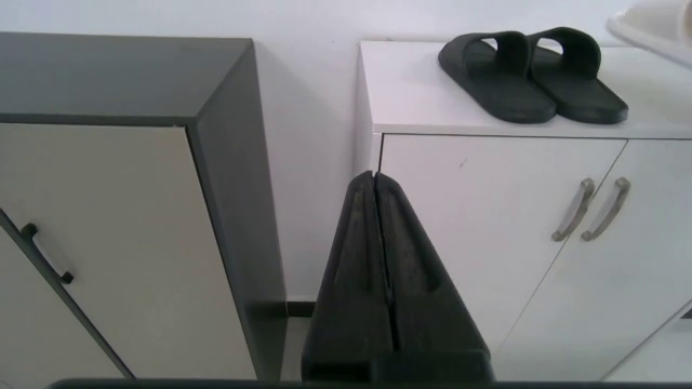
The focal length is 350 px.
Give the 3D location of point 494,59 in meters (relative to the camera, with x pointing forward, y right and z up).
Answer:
(0.320, 0.136, 0.127)

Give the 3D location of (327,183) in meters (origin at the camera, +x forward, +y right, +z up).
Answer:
(0.589, -0.030, 0.027)

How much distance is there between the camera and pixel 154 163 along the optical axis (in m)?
0.274

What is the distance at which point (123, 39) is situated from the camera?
402 millimetres

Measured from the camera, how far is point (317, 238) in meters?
0.691

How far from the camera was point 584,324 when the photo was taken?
0.457 meters

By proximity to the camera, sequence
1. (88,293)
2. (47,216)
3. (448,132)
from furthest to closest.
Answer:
(88,293), (47,216), (448,132)

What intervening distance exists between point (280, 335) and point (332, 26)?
24.87 inches

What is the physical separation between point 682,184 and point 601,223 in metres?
0.064

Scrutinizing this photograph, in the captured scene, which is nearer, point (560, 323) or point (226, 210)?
point (226, 210)

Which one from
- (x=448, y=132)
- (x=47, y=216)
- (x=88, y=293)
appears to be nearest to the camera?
(x=448, y=132)

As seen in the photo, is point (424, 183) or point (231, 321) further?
point (231, 321)

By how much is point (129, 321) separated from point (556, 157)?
1.647ft

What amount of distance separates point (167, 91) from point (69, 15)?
0.246 meters

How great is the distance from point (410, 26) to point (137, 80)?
29.8cm

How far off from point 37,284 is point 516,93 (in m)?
0.509

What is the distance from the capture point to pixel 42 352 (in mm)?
498

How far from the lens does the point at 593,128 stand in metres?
0.247

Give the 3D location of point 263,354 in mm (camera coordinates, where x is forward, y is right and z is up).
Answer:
(575, -134, -255)

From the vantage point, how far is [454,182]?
278mm

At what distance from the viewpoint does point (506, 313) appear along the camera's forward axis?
43.2 centimetres

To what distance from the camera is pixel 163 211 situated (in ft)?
1.016
